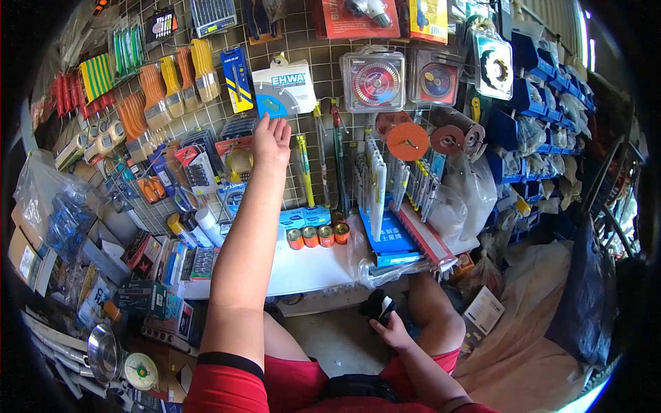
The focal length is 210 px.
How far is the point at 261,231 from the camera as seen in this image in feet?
1.033

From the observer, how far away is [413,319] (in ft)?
2.113

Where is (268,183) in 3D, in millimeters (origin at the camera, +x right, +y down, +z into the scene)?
(-102, -43, 340)

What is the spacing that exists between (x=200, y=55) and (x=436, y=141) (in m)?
0.634

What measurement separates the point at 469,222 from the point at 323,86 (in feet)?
2.213

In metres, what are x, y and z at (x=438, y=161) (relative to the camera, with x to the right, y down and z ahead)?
(0.356, -0.158, 0.621)

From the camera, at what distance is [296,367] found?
1.299 feet

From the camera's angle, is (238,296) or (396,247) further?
(396,247)

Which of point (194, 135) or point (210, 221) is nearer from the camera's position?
point (194, 135)

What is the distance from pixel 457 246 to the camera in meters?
0.726

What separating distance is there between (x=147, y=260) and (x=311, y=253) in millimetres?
681

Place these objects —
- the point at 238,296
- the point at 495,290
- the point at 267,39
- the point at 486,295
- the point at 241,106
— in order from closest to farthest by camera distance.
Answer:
the point at 238,296 → the point at 267,39 → the point at 241,106 → the point at 486,295 → the point at 495,290

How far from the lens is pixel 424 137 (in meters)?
0.460

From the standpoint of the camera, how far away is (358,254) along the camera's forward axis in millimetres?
709

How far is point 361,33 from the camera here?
25.2 cm

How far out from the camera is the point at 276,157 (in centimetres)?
36.4

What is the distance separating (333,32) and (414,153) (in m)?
0.351

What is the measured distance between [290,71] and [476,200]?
2.221 feet

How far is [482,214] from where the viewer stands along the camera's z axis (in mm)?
615

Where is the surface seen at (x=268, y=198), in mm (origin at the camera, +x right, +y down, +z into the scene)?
(-100, -18, 335)

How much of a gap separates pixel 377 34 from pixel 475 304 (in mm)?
830

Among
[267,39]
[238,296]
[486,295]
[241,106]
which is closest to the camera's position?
[238,296]
